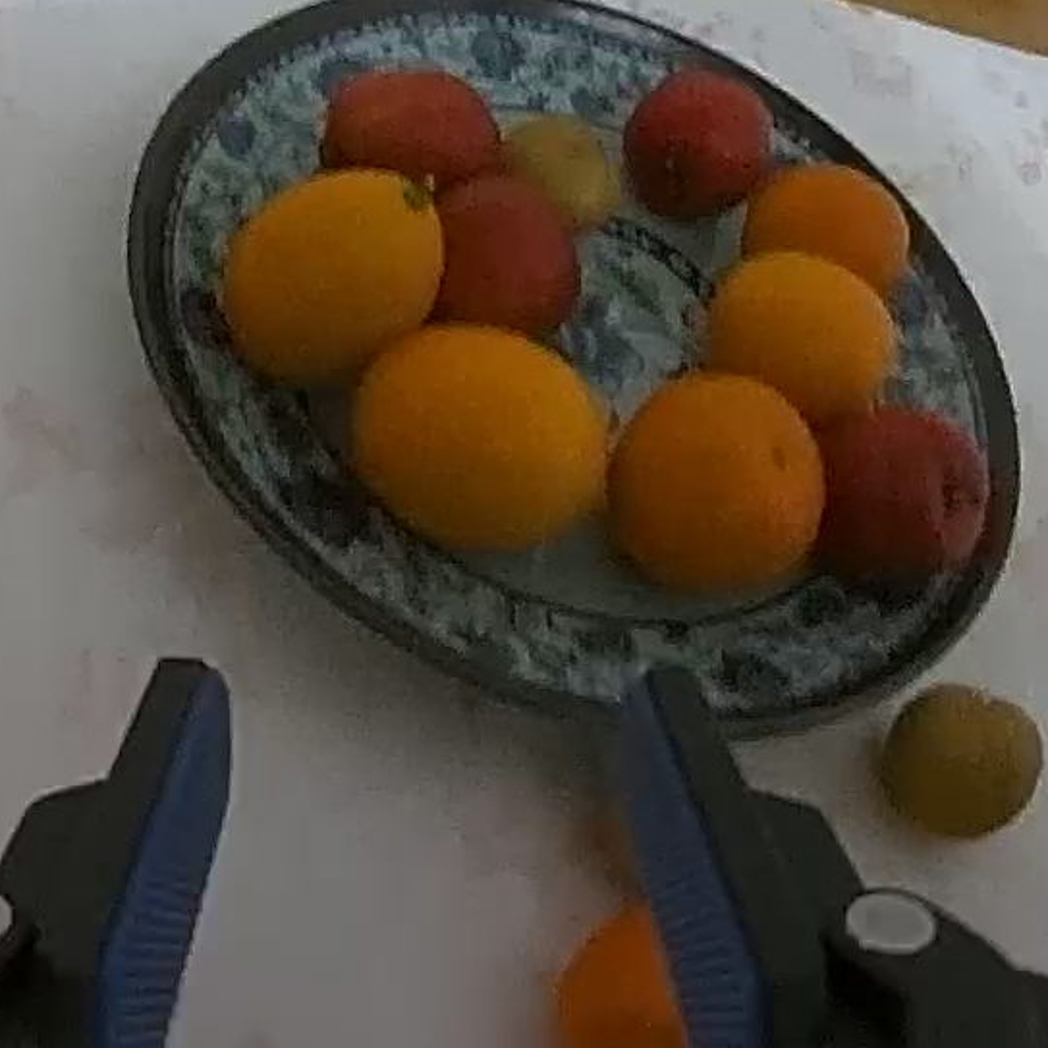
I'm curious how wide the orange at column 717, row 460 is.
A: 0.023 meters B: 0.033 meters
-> B
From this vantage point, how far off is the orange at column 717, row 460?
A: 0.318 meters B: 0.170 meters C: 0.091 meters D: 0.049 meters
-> B
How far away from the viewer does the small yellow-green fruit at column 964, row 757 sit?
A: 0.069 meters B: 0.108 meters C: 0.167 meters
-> C
